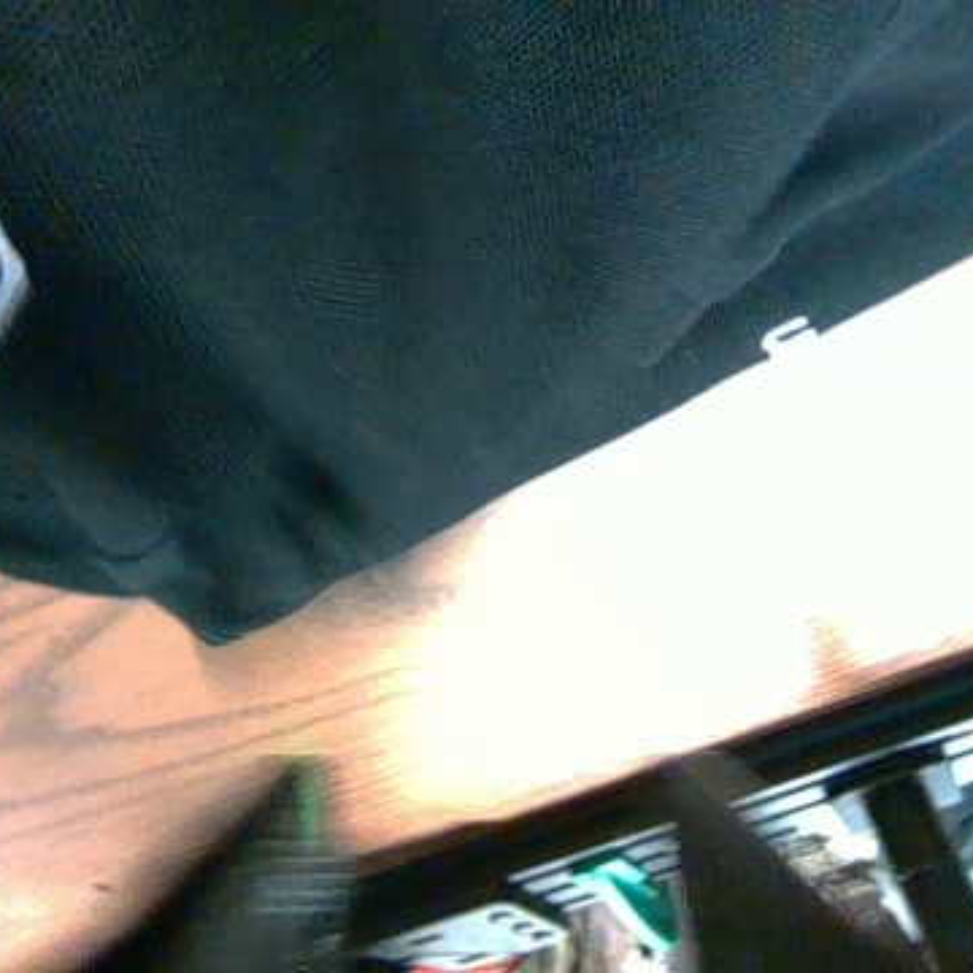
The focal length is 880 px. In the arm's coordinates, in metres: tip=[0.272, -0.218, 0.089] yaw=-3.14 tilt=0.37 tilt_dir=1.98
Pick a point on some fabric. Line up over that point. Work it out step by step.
Fabric: pixel (417, 231)
Where the gripper would land: (412, 318)
Offset right in the picture ≈ 0.002 m
Offset up in the picture ≈ 0.017 m
Picture right, in the arm's axes = (cos(yaw), sin(yaw)) = (cos(-3.14), sin(-3.14)) = (-1.000, -0.002)
Picture up, in the arm's axes = (-sin(yaw), cos(yaw)) = (0.002, -1.000)
Move = offset right * picture right + offset up * picture up = 0.002 * (-1.000, -0.002) + 0.017 * (0.002, -1.000) = (-0.002, -0.017) m
Target = tip + move = (0.272, -0.218) + (-0.002, -0.017) = (0.270, -0.235) m
Length of the move = sqrt((-0.002)^2 + (-0.017)^2) = 0.017 m
Lined up already (within 0.02 m)? 0.017 < 0.02, so yes
